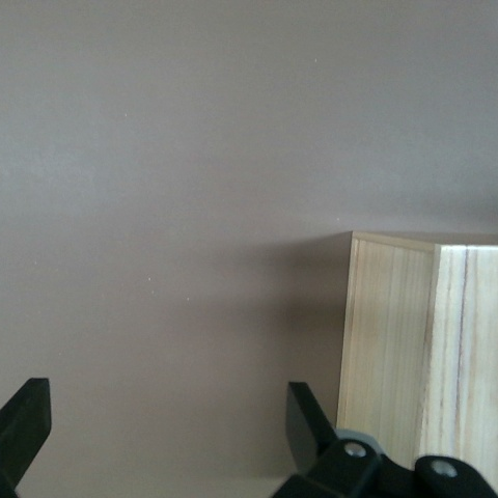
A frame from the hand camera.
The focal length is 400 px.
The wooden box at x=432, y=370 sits 374 millimeters from the gripper's fingertips.
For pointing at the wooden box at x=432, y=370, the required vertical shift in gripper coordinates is down.
